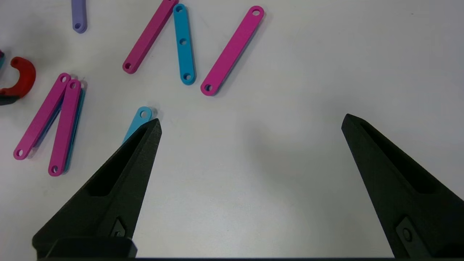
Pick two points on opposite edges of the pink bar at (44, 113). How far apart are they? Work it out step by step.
Actual size ≈ 12.9 cm
Edge pixels: (17, 159), (68, 74)
Size in pixels = √((68 − 17)² + (159 − 74)²) = 99 px
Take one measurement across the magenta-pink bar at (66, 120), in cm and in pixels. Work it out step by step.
Actual size ≈ 12.8 cm
Edge pixels: (55, 176), (75, 79)
Size in pixels = √((75 − 55)² + (176 − 79)²) = 99 px
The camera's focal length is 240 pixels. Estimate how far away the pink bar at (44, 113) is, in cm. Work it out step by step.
Distance = focal length × actual size / size in pixels = 240 × 12.9 / 99 = 31.3 cm
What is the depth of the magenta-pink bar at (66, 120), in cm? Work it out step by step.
Distance = focal length × actual size / size in pixels = 240 × 12.8 / 99 = 31.0 cm
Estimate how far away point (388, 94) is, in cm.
25.8
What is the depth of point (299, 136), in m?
0.264
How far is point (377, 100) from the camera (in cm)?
25.9
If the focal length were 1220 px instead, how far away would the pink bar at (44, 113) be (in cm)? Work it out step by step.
Distance = focal length × actual size / size in pixels = 1220 × 12.9 / 99 = 159.0 cm
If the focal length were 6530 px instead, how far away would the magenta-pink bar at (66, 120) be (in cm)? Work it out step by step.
Distance = focal length × actual size / size in pixels = 6530 × 12.8 / 99 = 844.3 cm
